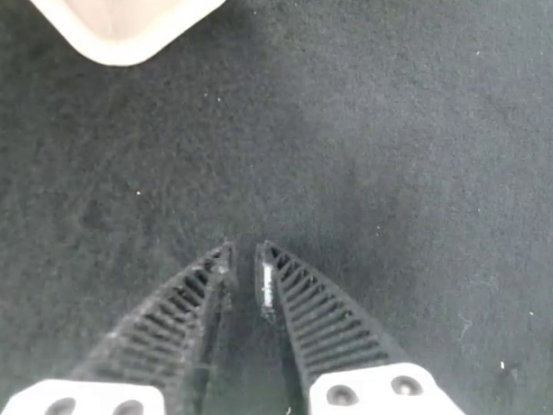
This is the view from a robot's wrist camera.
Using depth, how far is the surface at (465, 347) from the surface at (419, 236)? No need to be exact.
roughly 5 cm
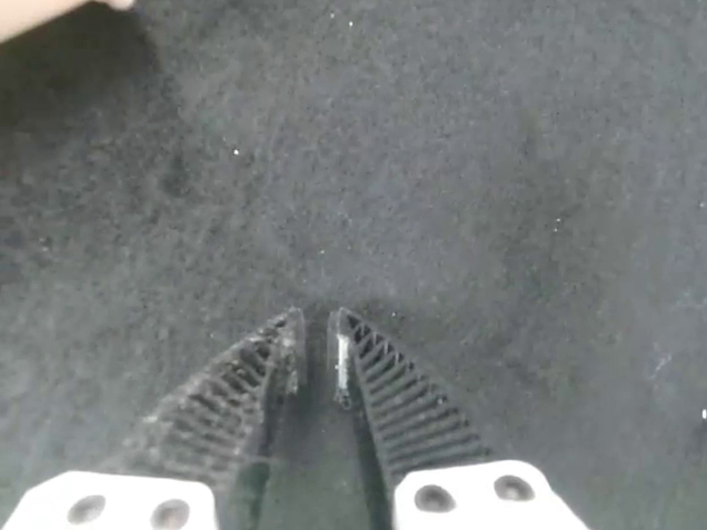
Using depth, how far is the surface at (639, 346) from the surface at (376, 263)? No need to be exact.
roughly 10 cm
